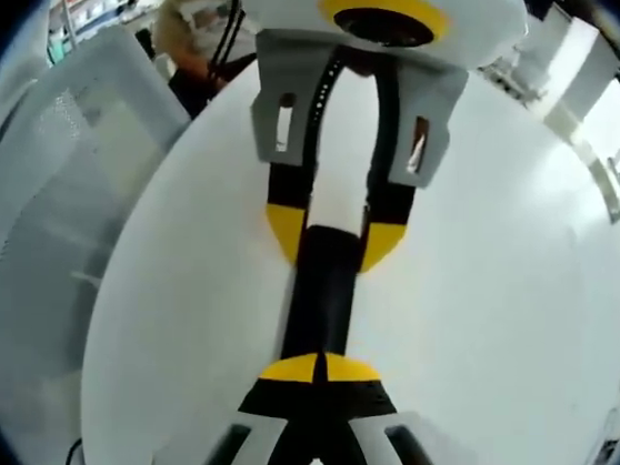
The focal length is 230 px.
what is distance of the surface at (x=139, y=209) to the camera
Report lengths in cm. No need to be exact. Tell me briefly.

From where the picture was taken, the surface at (x=139, y=209) is about 17 cm away.

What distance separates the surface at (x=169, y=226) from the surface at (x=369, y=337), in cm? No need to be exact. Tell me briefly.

The Euclidean distance from the surface at (x=169, y=226) to the surface at (x=369, y=337) measures 17 cm.

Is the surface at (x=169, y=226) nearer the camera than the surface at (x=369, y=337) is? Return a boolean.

false

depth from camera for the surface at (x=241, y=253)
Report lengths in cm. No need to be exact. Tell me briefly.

From the lens, the surface at (x=241, y=253) is about 16 cm away.

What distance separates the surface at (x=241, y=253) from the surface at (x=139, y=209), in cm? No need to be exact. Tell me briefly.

The distance from the surface at (x=241, y=253) to the surface at (x=139, y=209) is 11 cm.

